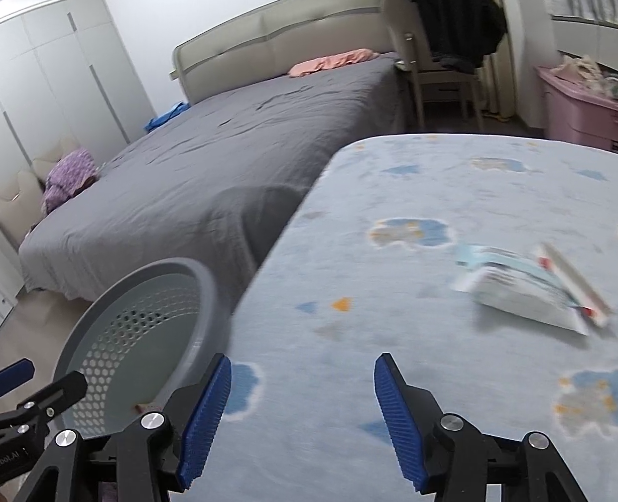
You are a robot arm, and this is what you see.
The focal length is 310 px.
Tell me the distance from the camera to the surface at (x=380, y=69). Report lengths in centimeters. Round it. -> 126 cm
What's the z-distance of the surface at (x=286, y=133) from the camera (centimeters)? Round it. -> 58 cm
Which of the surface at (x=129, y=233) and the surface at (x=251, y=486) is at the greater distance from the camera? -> the surface at (x=129, y=233)
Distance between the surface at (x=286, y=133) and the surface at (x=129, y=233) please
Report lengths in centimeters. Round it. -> 37 cm
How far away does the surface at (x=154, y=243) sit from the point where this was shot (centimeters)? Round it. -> 51 cm
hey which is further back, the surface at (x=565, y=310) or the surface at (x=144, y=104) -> the surface at (x=144, y=104)
